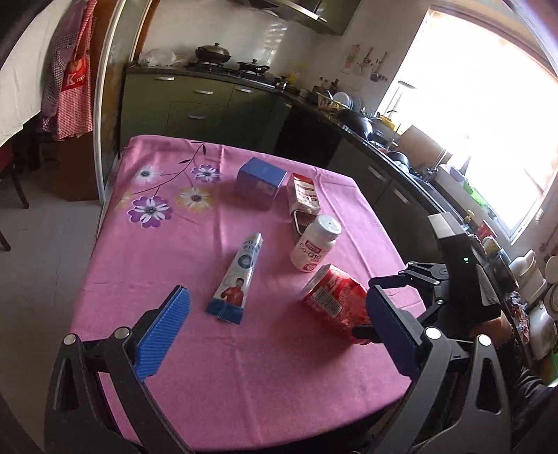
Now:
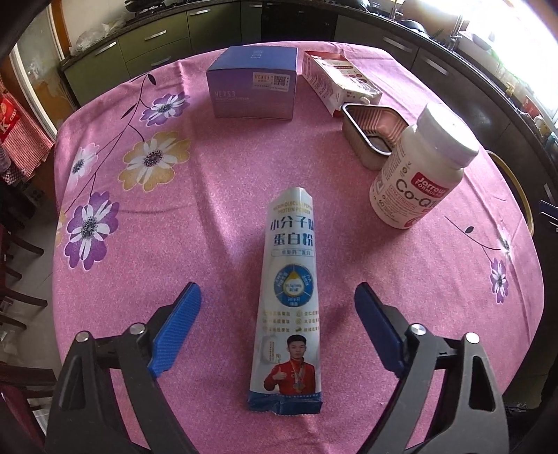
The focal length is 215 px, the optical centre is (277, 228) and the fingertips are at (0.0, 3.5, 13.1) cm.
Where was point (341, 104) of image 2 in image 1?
[295, 209]
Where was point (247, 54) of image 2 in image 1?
[260, 167]
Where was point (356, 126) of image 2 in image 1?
[296, 221]
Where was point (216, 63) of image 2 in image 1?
[245, 167]
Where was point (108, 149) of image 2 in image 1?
[169, 177]
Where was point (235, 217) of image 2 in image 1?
[229, 239]
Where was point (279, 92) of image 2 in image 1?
[267, 194]
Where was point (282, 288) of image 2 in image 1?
[241, 261]
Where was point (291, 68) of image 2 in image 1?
[277, 185]
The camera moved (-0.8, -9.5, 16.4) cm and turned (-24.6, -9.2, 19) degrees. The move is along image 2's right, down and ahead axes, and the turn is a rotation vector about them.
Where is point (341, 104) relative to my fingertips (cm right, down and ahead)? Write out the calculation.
Match in image 1: (295, 209)
Lens distortion: too large to triangulate
Depth: about 17.4 cm
Right of the camera: about 6.2 cm
Down from the camera: about -11.9 cm
From the fingertips = (right, down, depth) - fingertips = (6.2, -11.9, 17.4) - (0.0, 3.5, 13.1) = (6.2, -15.4, 4.3) cm
Would closing now pinch that exact spot? no
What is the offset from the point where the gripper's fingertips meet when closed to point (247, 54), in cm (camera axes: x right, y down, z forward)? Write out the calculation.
Match in image 1: (260, 167)
Lens distortion: too large to triangulate
Depth: about 15.3 cm
Right of the camera: about -2.8 cm
Down from the camera: about -16.6 cm
From the fingertips = (right, down, depth) - fingertips = (-2.8, -16.6, 15.3) - (0.0, 3.5, 13.1) = (-2.8, -20.1, 2.2) cm
Would closing now pinch that exact spot? no
